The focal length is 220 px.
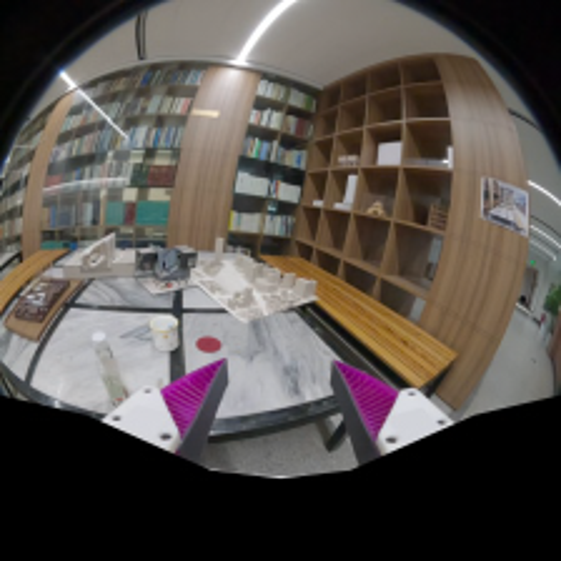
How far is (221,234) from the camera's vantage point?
2626 mm

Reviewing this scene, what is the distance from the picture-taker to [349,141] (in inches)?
87.93

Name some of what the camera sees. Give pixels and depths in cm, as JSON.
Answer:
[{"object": "upright bottle", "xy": [106, 366], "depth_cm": 31.9}, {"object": "table", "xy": [276, 376], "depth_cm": 63.2}]

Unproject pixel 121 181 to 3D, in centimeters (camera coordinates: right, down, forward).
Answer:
(-190.2, -117.1, 187.0)

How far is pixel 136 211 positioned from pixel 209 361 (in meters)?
2.381

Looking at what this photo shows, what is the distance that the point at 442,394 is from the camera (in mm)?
1084

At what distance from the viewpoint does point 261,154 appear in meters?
2.474

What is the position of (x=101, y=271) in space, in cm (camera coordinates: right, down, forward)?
(-106.9, -4.8, 96.7)

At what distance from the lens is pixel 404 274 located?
6.270 ft

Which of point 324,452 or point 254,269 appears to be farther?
point 254,269

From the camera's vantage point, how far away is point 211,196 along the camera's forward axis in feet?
7.924

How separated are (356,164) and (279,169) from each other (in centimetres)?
123.9

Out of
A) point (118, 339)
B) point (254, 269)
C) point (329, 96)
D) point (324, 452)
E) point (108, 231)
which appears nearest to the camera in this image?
point (118, 339)

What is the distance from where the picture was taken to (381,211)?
5.855 feet

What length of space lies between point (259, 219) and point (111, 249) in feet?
6.749

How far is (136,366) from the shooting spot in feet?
1.676

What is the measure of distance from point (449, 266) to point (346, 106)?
2233mm

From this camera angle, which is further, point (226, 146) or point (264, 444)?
point (226, 146)
